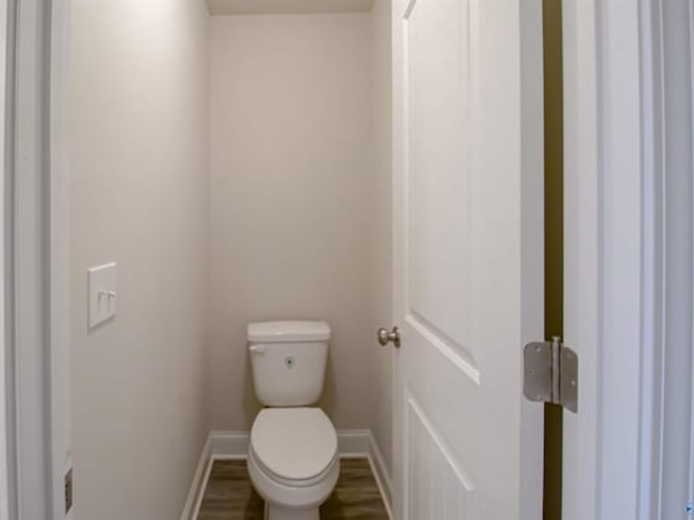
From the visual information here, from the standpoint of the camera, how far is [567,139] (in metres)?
0.55

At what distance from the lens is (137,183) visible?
46.6 inches

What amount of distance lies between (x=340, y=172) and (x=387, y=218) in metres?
0.53

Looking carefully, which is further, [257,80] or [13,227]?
[257,80]

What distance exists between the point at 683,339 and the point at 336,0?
2.21 meters

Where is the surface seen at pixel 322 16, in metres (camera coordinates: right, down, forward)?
(-0.13, -1.25, 2.29)

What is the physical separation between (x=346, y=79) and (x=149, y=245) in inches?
58.5

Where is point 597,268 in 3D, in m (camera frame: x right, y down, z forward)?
(0.28, 0.01, 0.50)

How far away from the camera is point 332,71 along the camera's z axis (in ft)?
7.62

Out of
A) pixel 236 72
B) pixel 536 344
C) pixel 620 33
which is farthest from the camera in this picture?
pixel 236 72

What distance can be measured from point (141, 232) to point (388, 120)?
1168mm

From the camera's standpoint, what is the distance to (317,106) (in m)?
2.33

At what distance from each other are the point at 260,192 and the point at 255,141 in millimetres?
265

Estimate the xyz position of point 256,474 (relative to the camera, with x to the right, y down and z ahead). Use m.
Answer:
(-0.33, 0.77, 1.60)

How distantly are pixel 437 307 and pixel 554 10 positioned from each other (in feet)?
1.75

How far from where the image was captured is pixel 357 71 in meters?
2.33

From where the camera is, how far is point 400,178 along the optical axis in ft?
3.88

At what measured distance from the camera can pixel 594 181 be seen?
506 millimetres

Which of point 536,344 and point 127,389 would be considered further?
point 127,389

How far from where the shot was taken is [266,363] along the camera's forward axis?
2117 mm

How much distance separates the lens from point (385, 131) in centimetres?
201

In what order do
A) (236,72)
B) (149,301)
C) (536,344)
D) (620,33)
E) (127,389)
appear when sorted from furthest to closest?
(236,72) → (149,301) → (127,389) → (536,344) → (620,33)

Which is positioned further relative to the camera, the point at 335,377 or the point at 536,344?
the point at 335,377
